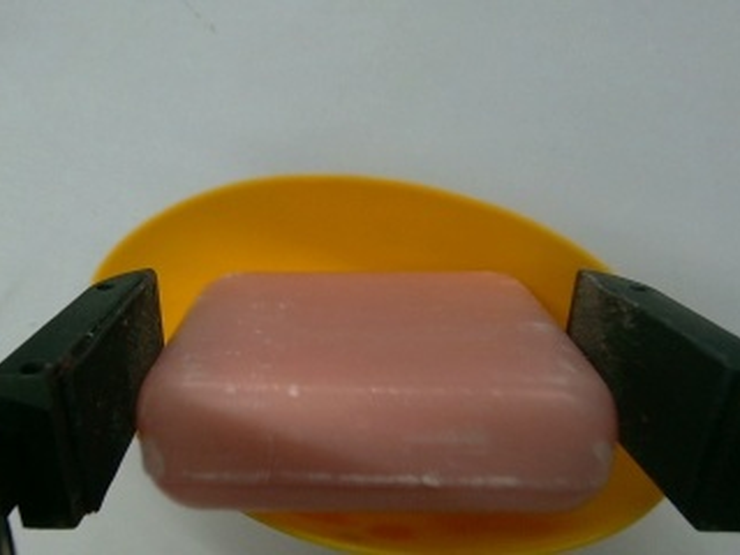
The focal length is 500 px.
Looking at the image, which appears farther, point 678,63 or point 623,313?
point 678,63

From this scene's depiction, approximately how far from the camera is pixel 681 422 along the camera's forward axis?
0.242ft

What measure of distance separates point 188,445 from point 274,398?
1.3 cm

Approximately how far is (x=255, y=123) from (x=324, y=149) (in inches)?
1.32

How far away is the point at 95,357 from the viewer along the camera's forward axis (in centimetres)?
6.8

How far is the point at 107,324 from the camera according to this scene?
73 mm

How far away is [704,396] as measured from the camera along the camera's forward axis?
0.071 m

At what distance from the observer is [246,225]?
117 millimetres

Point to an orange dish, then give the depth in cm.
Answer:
(341, 227), 12.2 cm

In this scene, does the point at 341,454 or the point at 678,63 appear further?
the point at 678,63

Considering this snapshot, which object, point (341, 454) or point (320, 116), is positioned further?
point (320, 116)

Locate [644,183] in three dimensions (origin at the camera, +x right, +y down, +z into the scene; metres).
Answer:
(0.088, -0.030, 0.172)

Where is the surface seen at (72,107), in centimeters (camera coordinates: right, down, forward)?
(-13.8, -7.9, 22.0)

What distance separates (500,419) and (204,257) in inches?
3.06

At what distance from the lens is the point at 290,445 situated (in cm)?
6.5

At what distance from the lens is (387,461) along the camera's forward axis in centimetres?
6.6

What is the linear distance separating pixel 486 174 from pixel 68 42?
0.713 feet

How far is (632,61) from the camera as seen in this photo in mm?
192

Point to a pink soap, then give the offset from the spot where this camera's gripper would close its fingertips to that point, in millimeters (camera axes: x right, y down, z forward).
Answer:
(375,387), offset (3, 9, -44)
